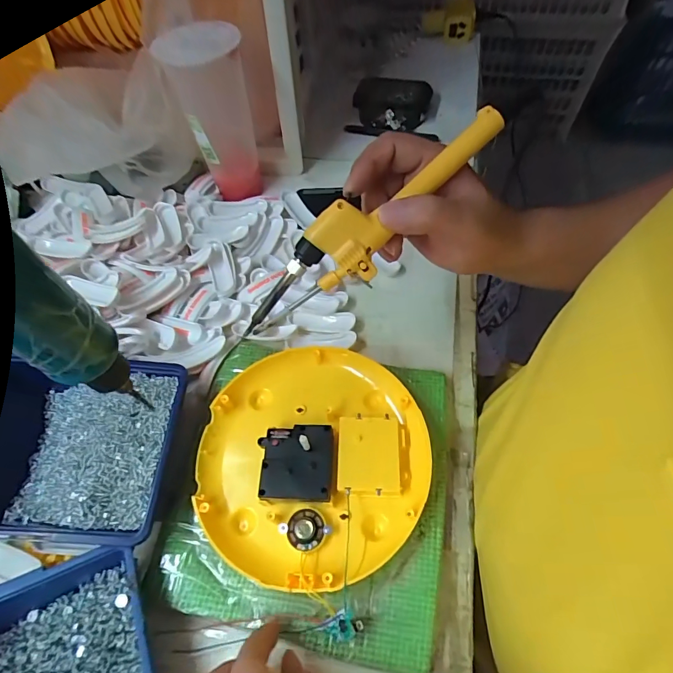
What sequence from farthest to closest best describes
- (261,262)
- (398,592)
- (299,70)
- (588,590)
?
(299,70), (261,262), (398,592), (588,590)

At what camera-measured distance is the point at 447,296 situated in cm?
44.4

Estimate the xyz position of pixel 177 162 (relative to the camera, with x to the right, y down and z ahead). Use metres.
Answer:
(-0.209, -0.229, 0.542)

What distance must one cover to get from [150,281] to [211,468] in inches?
9.04

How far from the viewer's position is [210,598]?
12.02 inches

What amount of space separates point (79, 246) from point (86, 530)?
0.315 meters

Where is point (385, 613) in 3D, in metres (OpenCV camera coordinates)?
(0.035, 0.196, 0.292)

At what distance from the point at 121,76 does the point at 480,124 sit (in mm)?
487

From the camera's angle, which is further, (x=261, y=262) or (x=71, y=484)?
(x=261, y=262)

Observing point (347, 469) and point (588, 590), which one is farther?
point (347, 469)

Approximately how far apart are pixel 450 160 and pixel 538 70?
1.531m

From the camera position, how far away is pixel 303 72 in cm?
61.5

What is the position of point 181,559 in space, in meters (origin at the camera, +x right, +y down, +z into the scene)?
(-0.120, 0.172, 0.319)

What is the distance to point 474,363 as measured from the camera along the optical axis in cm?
40.4

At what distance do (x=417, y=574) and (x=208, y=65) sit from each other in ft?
1.660

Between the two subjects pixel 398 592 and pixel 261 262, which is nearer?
pixel 398 592

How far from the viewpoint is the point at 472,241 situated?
26.8cm

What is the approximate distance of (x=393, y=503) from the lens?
0.318 meters

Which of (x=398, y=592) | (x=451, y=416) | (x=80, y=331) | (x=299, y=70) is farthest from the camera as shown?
(x=299, y=70)

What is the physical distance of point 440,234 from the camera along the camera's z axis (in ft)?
0.858

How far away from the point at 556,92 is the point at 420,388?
5.099 ft

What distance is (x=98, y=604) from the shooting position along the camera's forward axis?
30.1 centimetres

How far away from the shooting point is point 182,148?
52.6 cm
